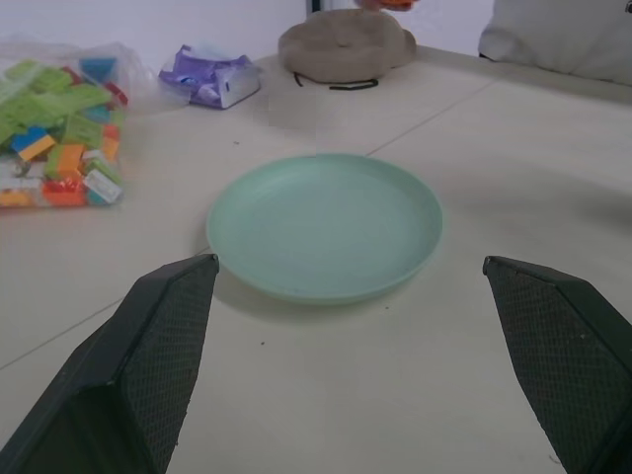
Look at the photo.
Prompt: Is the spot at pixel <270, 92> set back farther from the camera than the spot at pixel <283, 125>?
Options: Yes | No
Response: Yes

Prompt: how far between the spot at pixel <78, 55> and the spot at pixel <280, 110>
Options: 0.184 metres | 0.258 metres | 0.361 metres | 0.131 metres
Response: 0.258 metres

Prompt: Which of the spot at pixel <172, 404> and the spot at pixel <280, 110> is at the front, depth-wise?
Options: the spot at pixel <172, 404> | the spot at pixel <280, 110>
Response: the spot at pixel <172, 404>

